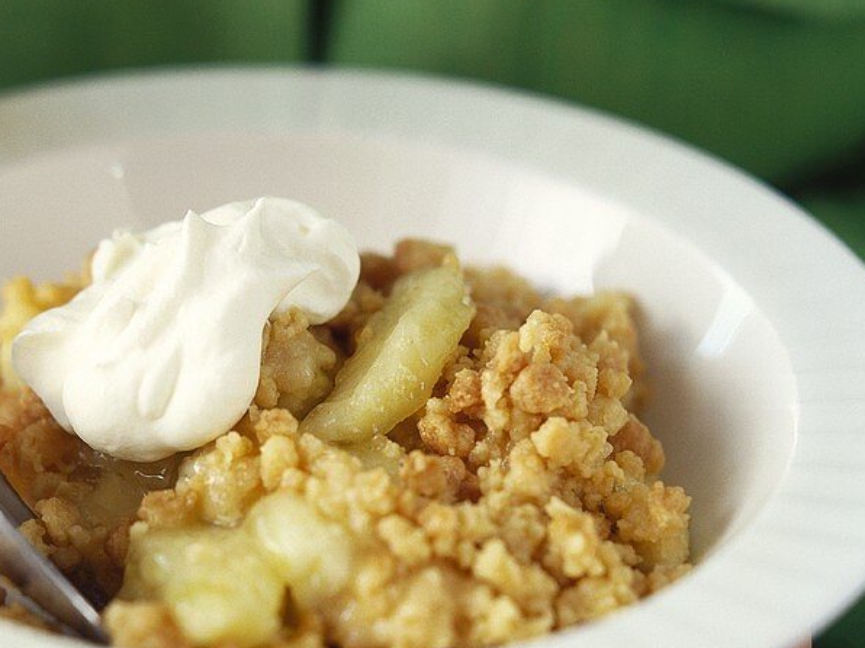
The dollop of whipped cream appears at a camera distance of 380 mm.
Pixel <717, 379> appears at a camera distance of 409 mm.
The apple crumble appears at a camera distance of 356 mm.
